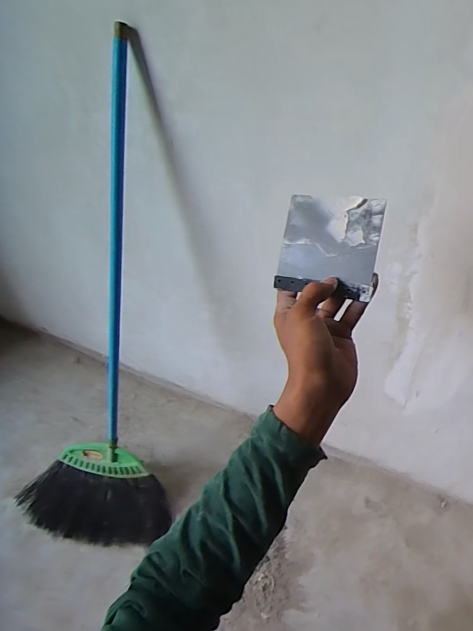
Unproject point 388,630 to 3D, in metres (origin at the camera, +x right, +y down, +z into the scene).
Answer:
(0.258, 0.534, 0.615)

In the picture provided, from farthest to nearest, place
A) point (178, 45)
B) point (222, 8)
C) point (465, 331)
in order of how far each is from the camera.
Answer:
point (465, 331), point (178, 45), point (222, 8)

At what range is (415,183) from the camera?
45.0 cm

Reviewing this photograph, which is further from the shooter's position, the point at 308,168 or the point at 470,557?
the point at 470,557

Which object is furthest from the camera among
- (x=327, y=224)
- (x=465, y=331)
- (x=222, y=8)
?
(x=465, y=331)

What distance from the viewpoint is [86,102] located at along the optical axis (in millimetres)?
670

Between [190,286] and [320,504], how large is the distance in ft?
1.91

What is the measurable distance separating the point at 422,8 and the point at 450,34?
1.49 inches

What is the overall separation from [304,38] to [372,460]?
792mm

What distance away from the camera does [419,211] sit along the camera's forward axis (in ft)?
1.53

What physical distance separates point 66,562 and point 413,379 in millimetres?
740

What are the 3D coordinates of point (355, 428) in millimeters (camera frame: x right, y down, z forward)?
(256, 244, 781)

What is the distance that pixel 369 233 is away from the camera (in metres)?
0.36

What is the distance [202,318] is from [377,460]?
0.57 meters

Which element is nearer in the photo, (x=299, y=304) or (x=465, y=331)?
(x=299, y=304)

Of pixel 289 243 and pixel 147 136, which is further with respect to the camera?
pixel 147 136

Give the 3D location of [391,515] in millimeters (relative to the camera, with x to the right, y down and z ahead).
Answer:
(321, 414, 752)

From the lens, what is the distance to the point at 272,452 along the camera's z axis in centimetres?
32.4

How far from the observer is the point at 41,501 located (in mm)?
803

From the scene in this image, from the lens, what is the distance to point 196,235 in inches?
26.06

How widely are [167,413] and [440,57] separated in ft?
2.93

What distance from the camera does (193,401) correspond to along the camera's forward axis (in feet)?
3.21

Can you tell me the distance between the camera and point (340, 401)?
0.33 meters
